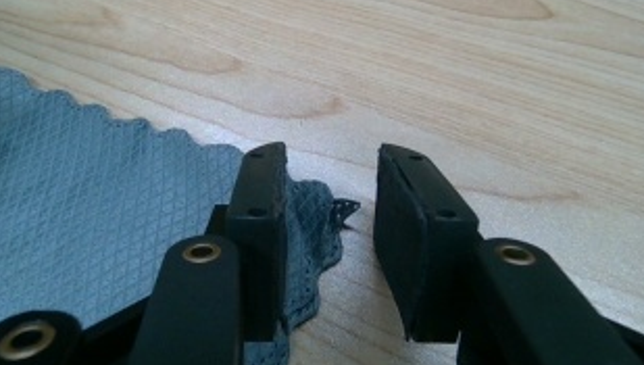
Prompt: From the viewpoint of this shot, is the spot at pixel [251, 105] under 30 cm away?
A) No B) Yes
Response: B

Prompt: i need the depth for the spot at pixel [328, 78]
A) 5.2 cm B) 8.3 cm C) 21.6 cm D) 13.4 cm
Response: D

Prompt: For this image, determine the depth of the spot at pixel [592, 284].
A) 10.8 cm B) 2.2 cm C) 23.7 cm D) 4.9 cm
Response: A

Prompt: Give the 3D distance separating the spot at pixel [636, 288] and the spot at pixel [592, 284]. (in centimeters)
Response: 1.0 cm

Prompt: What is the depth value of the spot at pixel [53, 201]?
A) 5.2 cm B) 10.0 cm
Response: B

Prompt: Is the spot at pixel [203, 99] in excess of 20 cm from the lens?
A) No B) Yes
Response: A

